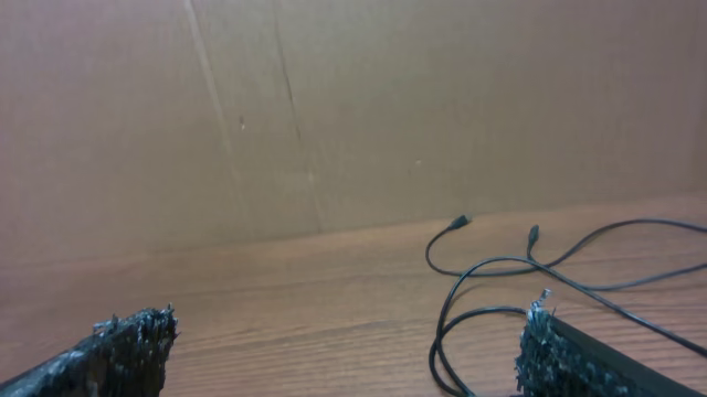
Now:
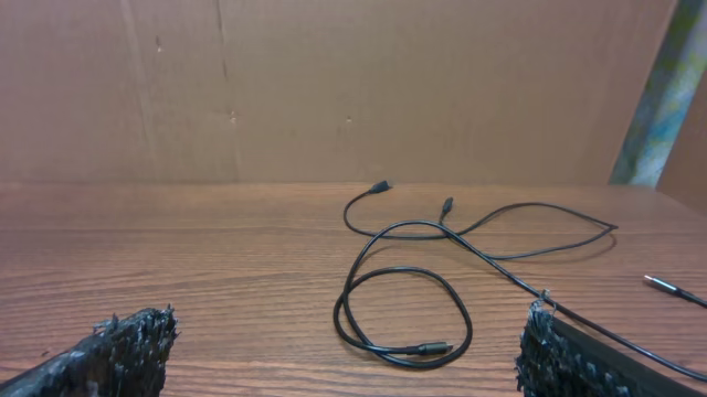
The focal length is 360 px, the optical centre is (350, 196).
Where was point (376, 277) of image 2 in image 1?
[467, 320]
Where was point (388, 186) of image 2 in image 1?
[467, 221]
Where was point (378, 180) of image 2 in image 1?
[456, 215]
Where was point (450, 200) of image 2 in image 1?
[535, 228]
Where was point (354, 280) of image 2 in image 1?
[445, 325]
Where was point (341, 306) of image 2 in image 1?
[436, 352]
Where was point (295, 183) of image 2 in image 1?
[374, 228]
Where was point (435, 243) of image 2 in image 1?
[526, 277]
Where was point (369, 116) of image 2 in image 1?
[438, 154]
